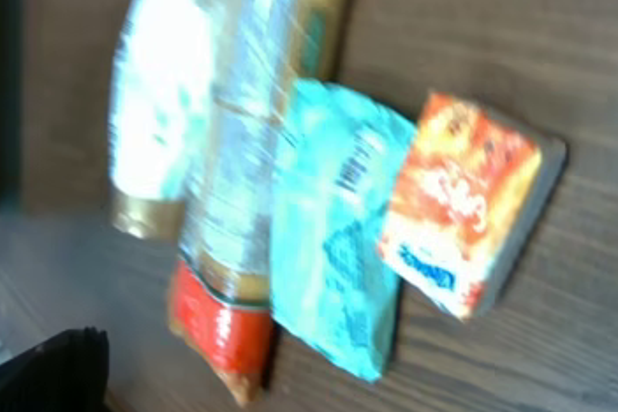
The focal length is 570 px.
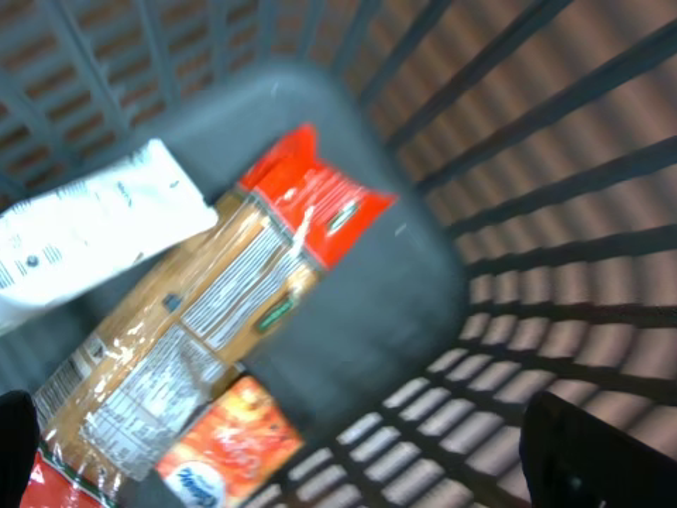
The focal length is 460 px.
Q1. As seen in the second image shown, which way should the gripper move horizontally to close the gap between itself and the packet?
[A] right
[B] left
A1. B

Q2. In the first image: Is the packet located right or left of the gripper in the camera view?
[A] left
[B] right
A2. B

